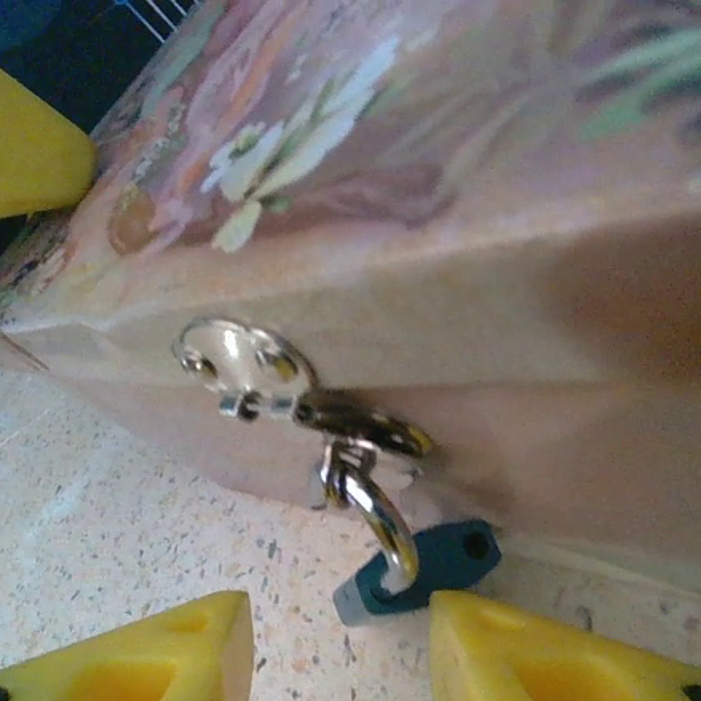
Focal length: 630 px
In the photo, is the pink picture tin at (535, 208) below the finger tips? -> no
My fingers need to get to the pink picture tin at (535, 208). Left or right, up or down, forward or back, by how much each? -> 12mm right, 65mm up and 27mm back
